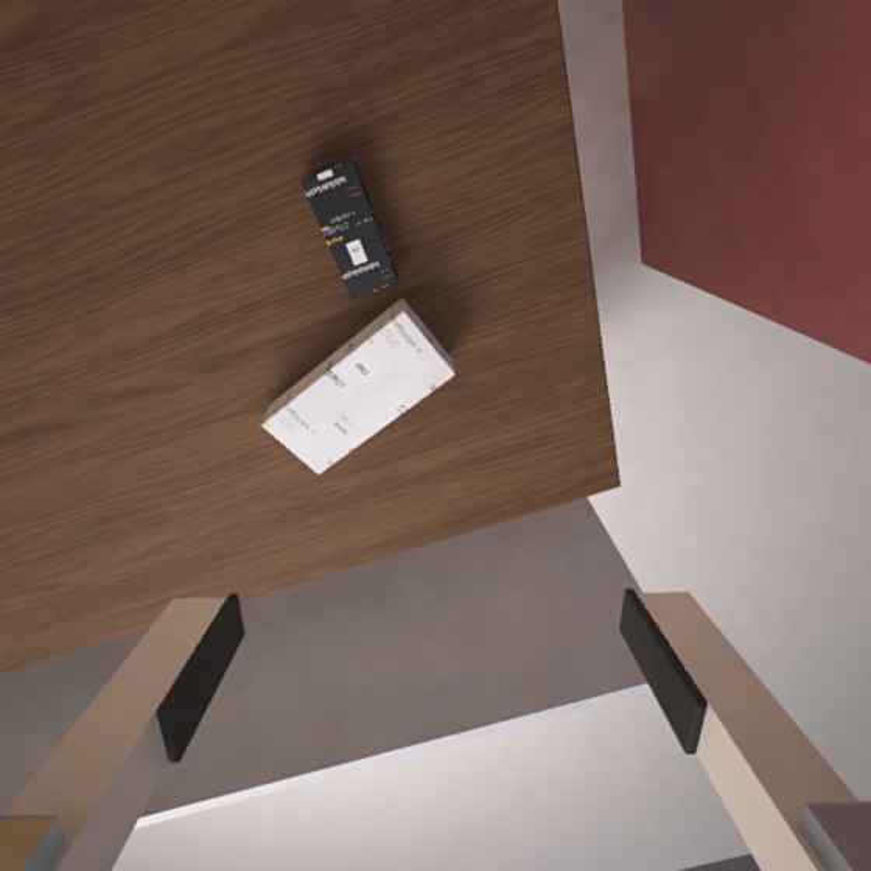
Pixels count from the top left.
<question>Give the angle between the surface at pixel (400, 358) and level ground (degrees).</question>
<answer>0</answer>
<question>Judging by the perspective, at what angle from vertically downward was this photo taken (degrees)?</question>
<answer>32</answer>
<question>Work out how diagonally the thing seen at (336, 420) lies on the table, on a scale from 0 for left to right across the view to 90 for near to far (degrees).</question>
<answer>37</answer>
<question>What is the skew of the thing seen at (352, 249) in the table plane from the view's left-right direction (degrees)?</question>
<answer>71</answer>
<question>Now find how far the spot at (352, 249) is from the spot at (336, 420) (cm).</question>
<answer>13.4</answer>
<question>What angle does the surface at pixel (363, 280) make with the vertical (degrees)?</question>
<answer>90</answer>
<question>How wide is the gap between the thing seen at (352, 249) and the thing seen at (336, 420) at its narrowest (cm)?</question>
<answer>1.6</answer>
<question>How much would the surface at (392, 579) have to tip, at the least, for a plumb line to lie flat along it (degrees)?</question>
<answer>0</answer>
